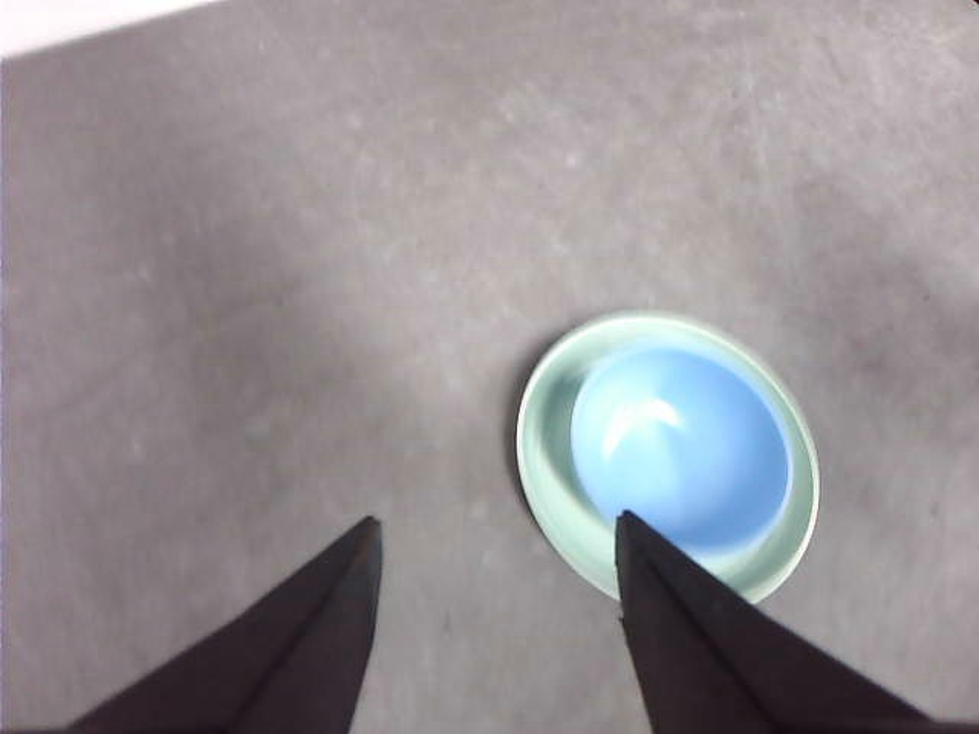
Prompt: If this photo were cropped to just its left half, would most of the blue bowl at (678, 444) survive the crop?
A. yes
B. no
Response: B

Prompt: Rotate the picture 90 degrees clockwise: which edge, top or bottom, is the blue bowl at (678, 444) now closer to?
A. top
B. bottom
Response: B

